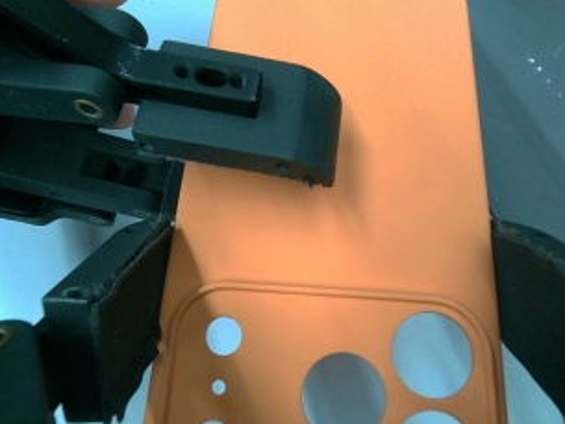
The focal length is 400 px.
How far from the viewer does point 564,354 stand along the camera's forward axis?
6.2cm

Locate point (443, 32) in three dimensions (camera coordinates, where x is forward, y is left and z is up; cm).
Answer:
(10.0, -4.1, 4.5)

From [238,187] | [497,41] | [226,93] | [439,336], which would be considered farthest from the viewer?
[497,41]

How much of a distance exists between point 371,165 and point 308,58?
1.28 inches

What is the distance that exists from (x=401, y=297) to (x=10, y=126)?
0.114 metres

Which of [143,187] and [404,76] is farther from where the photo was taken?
[143,187]

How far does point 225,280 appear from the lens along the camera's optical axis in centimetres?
8.0

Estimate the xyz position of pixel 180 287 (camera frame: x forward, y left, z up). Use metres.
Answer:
(0.080, 0.020, -0.015)

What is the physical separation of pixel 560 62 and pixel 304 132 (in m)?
0.192

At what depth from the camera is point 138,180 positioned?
0.119 meters

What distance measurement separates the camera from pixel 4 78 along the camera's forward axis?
0.066 metres

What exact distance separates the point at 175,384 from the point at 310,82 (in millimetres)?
60

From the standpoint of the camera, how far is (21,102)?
7.2 centimetres

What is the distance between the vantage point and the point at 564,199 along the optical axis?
0.170 m

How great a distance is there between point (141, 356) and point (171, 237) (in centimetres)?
2.4

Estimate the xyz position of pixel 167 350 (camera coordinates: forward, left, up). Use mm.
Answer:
(75, 21, -26)

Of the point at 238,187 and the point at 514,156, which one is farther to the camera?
the point at 514,156

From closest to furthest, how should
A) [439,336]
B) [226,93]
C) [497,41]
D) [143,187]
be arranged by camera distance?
1. [226,93]
2. [143,187]
3. [439,336]
4. [497,41]

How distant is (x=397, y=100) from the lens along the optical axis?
93 millimetres

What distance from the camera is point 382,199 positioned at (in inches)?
3.35

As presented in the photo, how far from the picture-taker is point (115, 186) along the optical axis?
0.115 m

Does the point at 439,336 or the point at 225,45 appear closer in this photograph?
the point at 225,45
